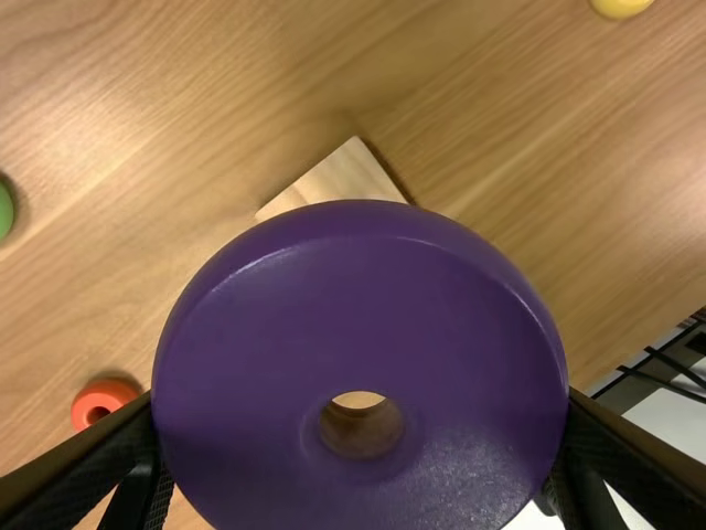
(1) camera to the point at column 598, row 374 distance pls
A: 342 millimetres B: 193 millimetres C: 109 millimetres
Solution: A: 342 millimetres
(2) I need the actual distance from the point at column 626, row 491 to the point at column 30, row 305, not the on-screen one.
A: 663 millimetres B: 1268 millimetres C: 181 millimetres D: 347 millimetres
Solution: D: 347 millimetres
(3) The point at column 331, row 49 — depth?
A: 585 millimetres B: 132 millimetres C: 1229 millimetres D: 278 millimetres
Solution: D: 278 millimetres
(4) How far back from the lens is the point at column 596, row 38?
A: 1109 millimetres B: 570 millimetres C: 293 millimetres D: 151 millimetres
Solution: C: 293 millimetres
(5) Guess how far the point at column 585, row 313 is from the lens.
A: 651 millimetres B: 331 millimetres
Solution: B: 331 millimetres
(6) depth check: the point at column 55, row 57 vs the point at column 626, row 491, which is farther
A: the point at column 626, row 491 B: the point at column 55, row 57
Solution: B: the point at column 55, row 57
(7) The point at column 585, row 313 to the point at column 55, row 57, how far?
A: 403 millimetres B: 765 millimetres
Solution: A: 403 millimetres
